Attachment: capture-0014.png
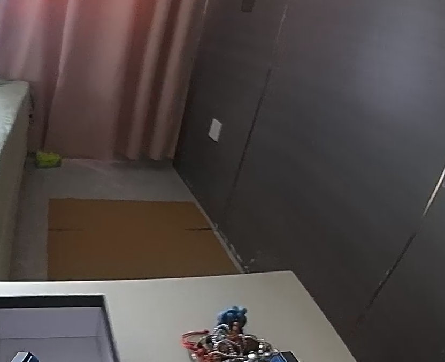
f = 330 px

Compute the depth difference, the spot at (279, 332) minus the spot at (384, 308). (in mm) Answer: -315 millimeters
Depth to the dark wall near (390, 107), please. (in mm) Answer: 729 millimeters
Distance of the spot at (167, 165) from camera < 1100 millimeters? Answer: Nope
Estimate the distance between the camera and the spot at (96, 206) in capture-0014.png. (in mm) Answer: 1314 millimeters
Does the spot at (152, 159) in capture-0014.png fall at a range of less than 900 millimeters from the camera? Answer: Nope
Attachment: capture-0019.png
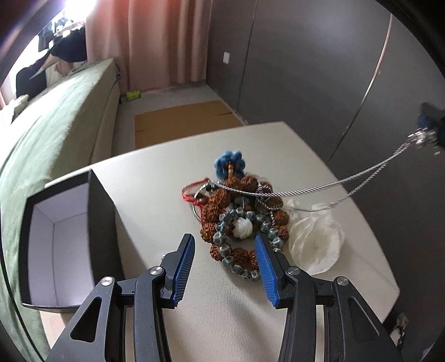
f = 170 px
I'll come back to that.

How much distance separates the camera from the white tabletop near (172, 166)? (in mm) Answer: 207 millimeters
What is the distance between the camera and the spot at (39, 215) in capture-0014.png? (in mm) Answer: 1142 millimeters
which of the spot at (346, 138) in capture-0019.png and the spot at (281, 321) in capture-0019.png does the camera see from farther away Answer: The spot at (346, 138) in capture-0019.png
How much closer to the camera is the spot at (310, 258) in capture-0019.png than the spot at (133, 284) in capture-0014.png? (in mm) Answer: 216 millimeters
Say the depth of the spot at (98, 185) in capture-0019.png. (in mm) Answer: 130 millimeters
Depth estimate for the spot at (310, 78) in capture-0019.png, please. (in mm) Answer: 501 millimeters
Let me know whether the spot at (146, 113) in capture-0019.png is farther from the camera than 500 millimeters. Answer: Yep
